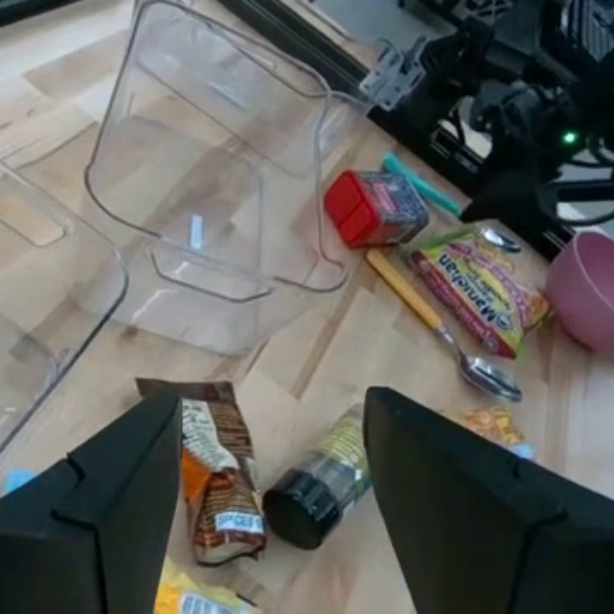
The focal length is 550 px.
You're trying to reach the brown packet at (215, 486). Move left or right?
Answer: Left.
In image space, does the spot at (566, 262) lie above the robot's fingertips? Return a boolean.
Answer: True.
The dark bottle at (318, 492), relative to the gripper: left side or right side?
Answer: Right.
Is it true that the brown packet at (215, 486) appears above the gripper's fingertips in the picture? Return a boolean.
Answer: False.
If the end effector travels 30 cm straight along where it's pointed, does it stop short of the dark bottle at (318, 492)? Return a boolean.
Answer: False
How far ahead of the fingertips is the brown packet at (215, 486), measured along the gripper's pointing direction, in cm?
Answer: Roughly 16.4 cm.
